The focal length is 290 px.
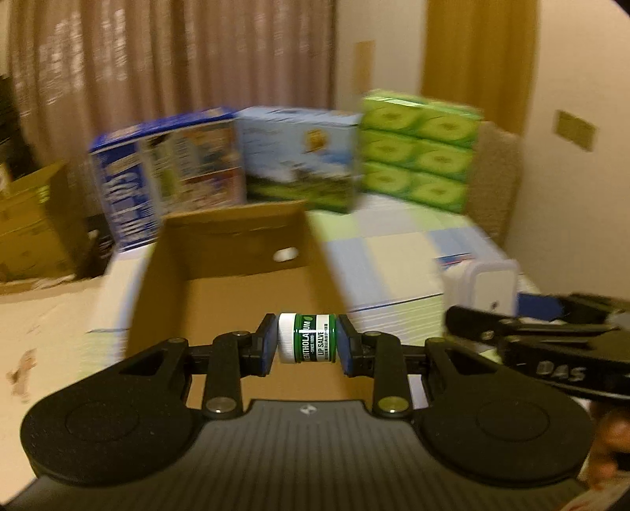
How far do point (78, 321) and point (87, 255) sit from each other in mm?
505

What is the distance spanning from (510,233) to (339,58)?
109.5 centimetres

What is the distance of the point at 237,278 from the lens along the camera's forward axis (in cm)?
47.6

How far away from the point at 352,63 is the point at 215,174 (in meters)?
0.910

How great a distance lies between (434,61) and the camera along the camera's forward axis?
62.8cm

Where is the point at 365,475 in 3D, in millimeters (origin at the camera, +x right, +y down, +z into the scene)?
(10, 40, 40)

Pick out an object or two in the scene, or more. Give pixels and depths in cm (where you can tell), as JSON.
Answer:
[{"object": "light-blue box", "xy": [299, 157], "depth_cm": 58.4}, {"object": "night light", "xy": [490, 289]}, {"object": "blue printed box", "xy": [165, 173], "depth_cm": 47.8}, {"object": "open cardboard box", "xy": [236, 236], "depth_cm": 43.0}, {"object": "small green lip salve jar", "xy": [307, 338], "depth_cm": 13.2}, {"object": "checkered tabletop", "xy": [394, 244], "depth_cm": 56.2}]

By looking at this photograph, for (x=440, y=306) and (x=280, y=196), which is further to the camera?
(x=280, y=196)

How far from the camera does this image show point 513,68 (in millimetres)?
654

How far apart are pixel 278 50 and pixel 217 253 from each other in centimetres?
122.3

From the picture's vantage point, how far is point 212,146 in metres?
0.496

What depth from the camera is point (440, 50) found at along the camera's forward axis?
60.7cm

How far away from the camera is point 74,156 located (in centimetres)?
121.5

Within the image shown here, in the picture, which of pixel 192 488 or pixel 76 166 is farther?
pixel 76 166

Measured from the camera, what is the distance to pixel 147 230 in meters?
0.521

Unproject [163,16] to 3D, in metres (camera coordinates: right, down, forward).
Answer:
(-0.668, -1.077, 0.911)

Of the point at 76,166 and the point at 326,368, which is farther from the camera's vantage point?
the point at 76,166

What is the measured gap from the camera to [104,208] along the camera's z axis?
447 mm
